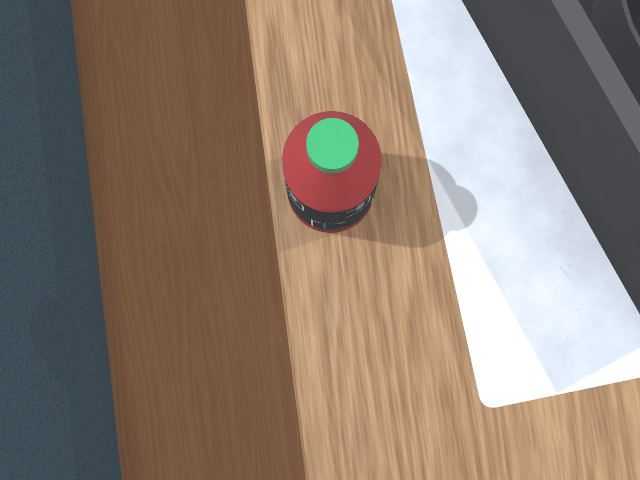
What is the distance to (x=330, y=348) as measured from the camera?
32.92 inches

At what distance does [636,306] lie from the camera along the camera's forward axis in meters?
0.836

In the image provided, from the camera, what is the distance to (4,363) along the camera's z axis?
1.044 meters

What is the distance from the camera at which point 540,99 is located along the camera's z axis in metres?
0.808

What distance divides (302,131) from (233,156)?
34.50 inches

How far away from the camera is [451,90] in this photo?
860 mm

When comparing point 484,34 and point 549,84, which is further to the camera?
point 484,34

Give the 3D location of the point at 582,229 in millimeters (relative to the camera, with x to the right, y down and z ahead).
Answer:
(182, -7, 846)

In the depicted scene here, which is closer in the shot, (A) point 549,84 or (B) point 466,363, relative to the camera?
(A) point 549,84

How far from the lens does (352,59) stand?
0.864 m

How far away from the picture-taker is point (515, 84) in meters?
0.846

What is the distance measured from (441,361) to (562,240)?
119mm

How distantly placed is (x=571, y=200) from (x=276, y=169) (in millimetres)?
206

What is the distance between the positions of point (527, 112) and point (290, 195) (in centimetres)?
18.7

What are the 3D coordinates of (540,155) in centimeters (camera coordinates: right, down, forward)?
(15.4, -5.9, 85.4)

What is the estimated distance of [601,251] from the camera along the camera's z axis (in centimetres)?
84.4

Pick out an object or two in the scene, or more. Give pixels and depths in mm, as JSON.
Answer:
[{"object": "bottle", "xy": [331, 170], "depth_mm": 704}]
